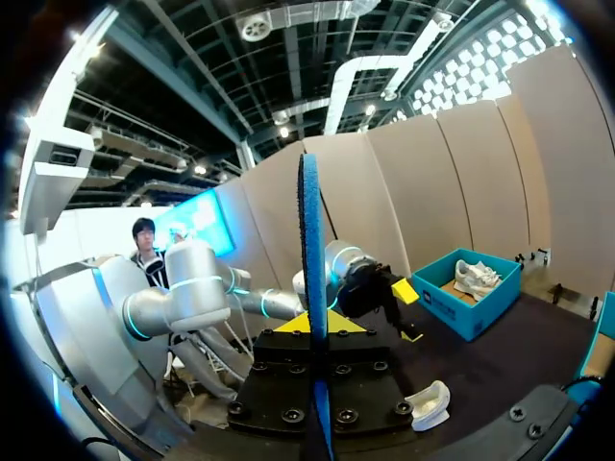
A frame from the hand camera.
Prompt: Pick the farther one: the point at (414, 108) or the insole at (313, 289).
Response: The point at (414, 108).

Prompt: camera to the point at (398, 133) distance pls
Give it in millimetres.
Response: Roughly 1751 mm.

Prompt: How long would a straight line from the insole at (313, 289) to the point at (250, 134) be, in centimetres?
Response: Roughly 668 cm.

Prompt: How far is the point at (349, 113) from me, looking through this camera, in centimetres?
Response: Roughly 518 cm.

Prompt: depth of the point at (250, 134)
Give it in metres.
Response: Roughly 5.51 m.

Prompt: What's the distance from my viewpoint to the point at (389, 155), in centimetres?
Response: Roughly 185 cm.

